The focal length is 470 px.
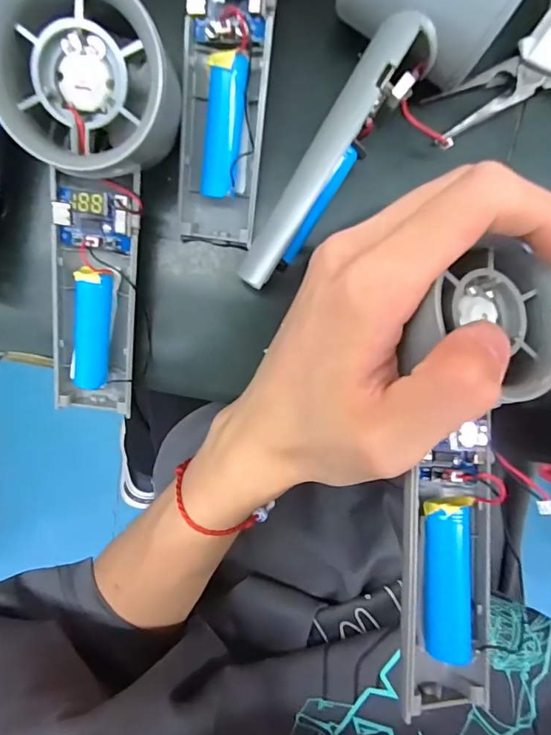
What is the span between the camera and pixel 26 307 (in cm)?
21.4

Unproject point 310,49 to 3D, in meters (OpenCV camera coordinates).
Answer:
(0.015, -0.143, 0.210)

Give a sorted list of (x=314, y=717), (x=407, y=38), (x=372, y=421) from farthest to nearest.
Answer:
(x=314, y=717), (x=407, y=38), (x=372, y=421)

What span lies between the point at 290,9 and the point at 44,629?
0.30m

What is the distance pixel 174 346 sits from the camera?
0.22 m

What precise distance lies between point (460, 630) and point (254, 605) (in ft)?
0.59

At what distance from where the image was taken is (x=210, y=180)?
187 mm

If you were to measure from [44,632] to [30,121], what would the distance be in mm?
214

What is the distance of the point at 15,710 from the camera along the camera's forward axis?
166mm

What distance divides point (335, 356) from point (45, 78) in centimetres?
13.3

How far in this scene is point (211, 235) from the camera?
204mm

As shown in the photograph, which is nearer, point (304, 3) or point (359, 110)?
point (359, 110)

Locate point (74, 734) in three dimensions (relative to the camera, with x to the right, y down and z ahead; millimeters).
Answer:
(-71, 130, 160)

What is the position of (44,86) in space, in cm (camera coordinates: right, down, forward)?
(-7.7, -9.3, 15.1)

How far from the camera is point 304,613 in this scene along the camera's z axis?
0.961 feet

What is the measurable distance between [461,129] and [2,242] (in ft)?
0.68

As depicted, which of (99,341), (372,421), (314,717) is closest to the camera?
(372,421)

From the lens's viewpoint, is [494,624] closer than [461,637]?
No

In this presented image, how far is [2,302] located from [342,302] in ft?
0.53

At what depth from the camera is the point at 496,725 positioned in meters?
0.25

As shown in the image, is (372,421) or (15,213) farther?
(15,213)

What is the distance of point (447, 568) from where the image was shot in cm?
15.9

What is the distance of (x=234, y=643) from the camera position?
305 millimetres
